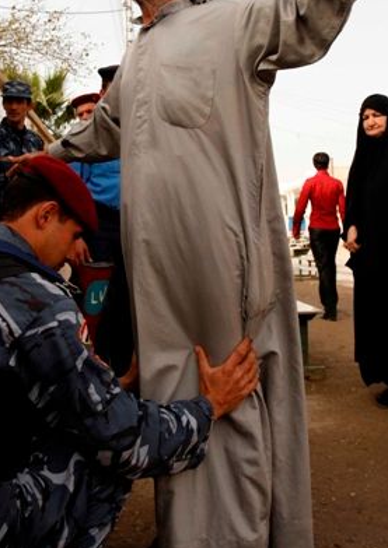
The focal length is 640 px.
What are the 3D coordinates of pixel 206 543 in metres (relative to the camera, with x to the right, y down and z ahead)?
(0.03, 0.68, 1.69)

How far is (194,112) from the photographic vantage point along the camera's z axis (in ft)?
5.40

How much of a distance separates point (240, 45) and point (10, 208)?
722mm

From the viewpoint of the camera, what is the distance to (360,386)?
4525 mm

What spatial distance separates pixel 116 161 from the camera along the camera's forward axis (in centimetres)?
362

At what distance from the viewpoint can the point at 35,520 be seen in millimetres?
1350

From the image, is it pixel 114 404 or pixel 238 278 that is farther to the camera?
pixel 238 278

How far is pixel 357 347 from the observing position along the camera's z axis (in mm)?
4238

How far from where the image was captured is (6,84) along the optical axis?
4.04 m

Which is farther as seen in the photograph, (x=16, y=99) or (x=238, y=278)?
(x=16, y=99)

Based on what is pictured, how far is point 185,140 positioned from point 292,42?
0.37 m

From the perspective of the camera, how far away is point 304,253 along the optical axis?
15.1 meters

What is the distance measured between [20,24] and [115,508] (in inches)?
494

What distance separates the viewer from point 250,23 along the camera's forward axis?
1590 millimetres

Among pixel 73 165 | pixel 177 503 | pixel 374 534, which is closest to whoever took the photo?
pixel 177 503

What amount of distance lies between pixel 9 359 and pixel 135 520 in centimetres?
145

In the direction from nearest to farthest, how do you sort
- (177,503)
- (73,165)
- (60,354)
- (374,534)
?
(60,354)
(177,503)
(374,534)
(73,165)

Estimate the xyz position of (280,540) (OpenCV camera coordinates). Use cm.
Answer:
(24, 72, 180)

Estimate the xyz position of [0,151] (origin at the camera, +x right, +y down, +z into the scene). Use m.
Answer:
(-1.19, -0.75, 3.88)

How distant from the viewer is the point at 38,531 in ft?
4.45

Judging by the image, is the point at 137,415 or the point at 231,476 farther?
the point at 231,476

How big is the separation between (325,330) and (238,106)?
215 inches

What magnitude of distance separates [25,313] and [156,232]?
1.69 feet
